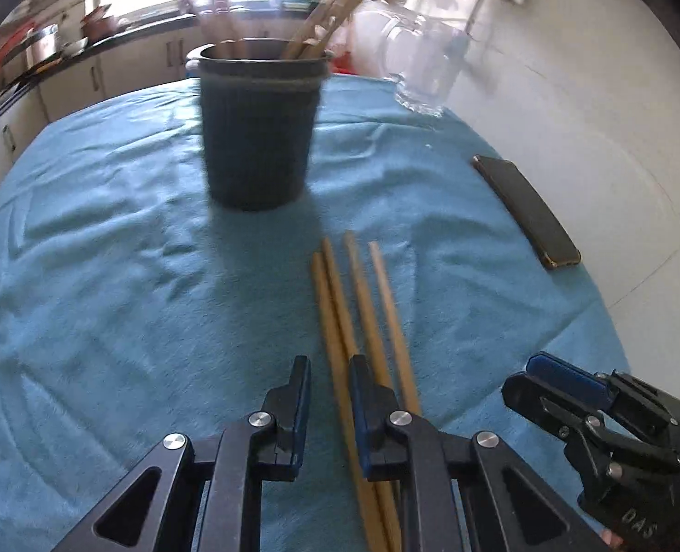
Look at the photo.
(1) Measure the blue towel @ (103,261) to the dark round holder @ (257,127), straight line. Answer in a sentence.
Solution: It comes to 128 mm.
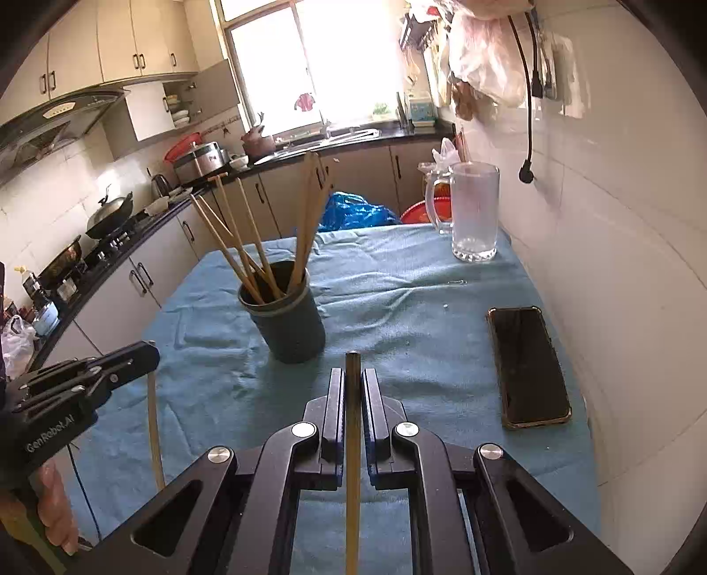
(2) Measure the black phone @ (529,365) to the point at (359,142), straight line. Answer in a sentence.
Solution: It comes to 1308 mm.
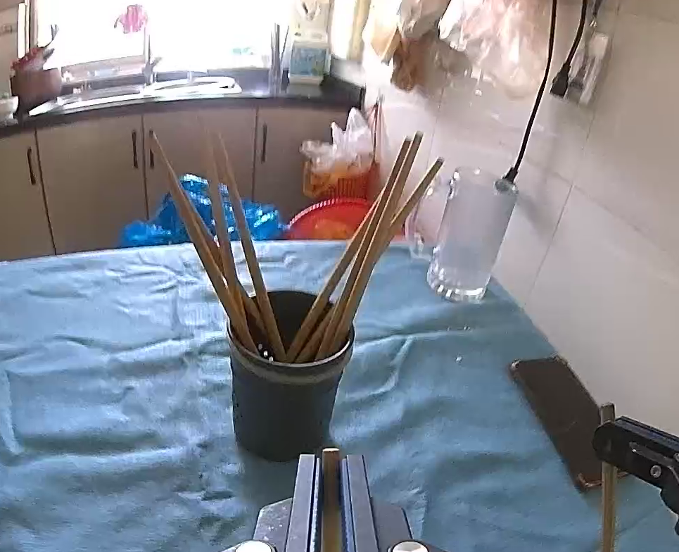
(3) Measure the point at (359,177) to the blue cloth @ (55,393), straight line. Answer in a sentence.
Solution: It comes to 1090 mm.
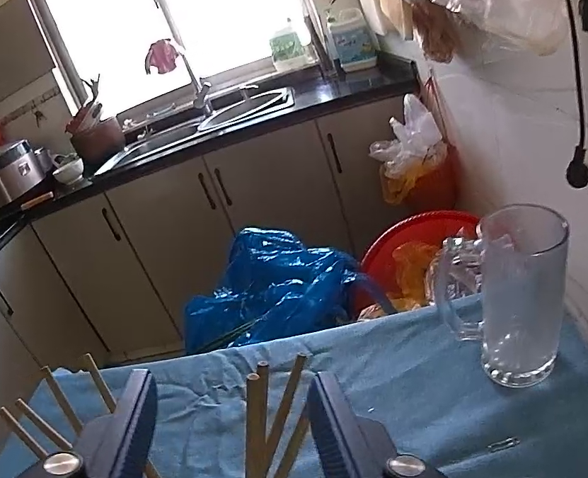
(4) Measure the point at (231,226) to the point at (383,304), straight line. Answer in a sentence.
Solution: It comes to 819 mm.
